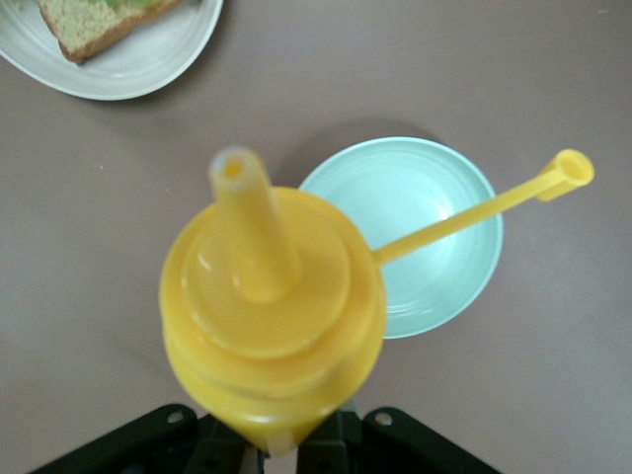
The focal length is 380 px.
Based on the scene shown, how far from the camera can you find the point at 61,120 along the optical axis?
325 mm

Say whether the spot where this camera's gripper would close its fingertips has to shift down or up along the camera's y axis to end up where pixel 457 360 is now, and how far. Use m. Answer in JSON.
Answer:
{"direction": "down", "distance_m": 0.079}

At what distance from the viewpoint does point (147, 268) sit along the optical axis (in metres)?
0.382

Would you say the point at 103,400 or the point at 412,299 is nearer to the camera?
the point at 412,299

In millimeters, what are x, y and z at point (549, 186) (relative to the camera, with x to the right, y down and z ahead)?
(93, -21, 152)

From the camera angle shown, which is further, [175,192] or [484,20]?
[175,192]

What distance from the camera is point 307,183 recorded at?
31.7 centimetres

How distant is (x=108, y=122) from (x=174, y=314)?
0.314 meters

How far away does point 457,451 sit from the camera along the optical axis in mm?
96

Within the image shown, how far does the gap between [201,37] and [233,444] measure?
0.923ft

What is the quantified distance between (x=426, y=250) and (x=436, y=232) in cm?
5.5

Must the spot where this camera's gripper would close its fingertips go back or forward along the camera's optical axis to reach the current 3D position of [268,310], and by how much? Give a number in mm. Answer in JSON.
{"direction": "back", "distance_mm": 85}

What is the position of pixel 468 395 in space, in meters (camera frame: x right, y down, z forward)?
(0.178, 0.186, 0.451)

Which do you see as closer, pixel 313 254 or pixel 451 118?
pixel 313 254

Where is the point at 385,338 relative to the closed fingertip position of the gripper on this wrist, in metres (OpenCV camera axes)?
(0.078, 0.040, 0.220)

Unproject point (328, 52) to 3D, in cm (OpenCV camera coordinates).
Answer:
(0.8, -14.9, 30.5)

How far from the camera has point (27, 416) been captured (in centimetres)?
46.1

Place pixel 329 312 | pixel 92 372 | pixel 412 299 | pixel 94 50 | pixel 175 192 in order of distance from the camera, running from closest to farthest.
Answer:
pixel 329 312 < pixel 94 50 < pixel 175 192 < pixel 412 299 < pixel 92 372

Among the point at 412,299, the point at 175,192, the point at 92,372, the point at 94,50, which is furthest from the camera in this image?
the point at 92,372

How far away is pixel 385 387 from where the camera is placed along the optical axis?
44.7 centimetres

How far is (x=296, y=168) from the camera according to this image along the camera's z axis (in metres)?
0.341

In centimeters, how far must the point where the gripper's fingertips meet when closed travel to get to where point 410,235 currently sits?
20.2

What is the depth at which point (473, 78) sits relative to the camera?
313 millimetres

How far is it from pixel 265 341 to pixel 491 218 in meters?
0.312

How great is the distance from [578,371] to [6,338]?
0.644 m

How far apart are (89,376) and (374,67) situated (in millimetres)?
450

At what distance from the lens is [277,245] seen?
76 mm
